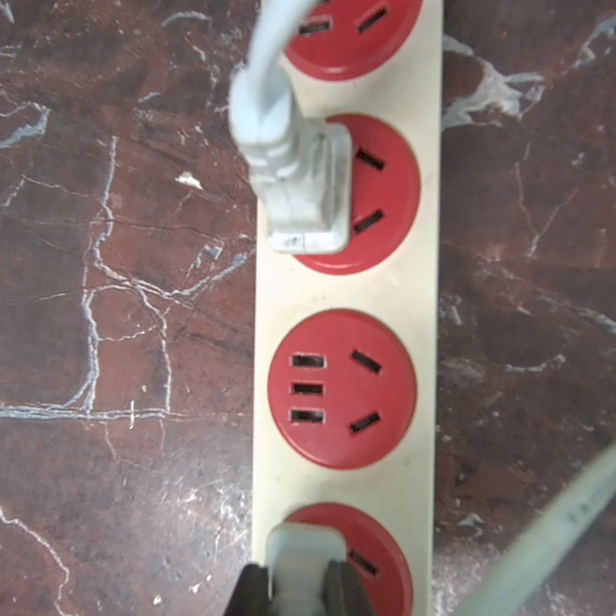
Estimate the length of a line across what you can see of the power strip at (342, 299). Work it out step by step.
Actual size ≈ 4.6 cm
Endpoints: (256, 298), (437, 301)
Apparent size = sqrt((437 - 256)^2 + (301 - 298)^2) = 181 px
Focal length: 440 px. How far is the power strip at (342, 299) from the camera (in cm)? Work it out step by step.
Distance = focal length * actual size / apparent size = 440 * 4.6 / 181 = 11.2 cm
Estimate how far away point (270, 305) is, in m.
0.114
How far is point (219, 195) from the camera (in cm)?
14.8
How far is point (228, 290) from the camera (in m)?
0.147
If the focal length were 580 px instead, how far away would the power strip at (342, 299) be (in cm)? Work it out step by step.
Distance = focal length * actual size / apparent size = 580 * 4.6 / 181 = 14.7 cm
